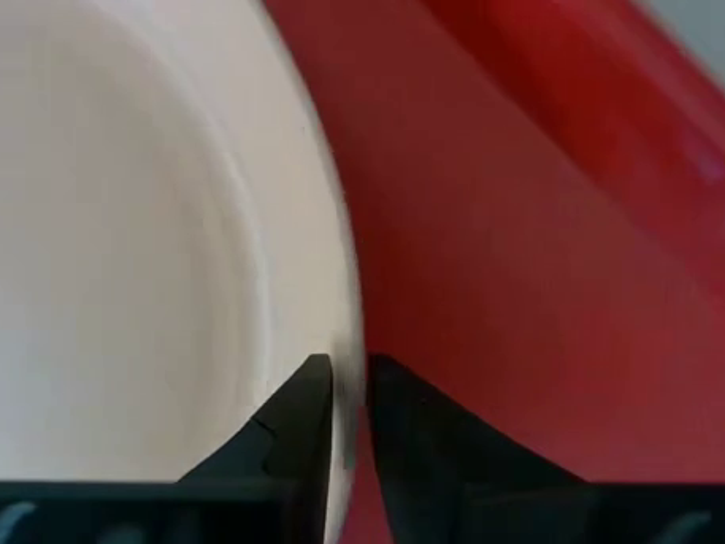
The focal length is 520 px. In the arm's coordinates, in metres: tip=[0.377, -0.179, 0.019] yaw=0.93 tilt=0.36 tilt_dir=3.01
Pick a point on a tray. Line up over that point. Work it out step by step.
Tray: at (560, 317)
Going straight down, the gripper lands at: (363, 362)
Offset right in the image ≈ 0.049 m
Offset up in the image ≈ 0.011 m
Image right, in the arm's axes = (cos(yaw), sin(yaw)) = (cos(0.93), sin(0.93)) = (0.598, 0.802)
Image up, in the arm's axes = (-sin(yaw), cos(yaw)) = (-0.802, 0.598)
Move = offset right × image right + offset up × image up = 0.049 × (0.598, 0.802) + 0.011 × (-0.802, 0.598) = (0.020, 0.046) m
Target = tip + move = (0.377, -0.179) + (0.020, 0.046) = (0.397, -0.133) m
Length of the move = √(0.020² + 0.046²) = 0.050 m
Already lined up (within 0.02 m)? 0.050 ≥ 0.02, so no
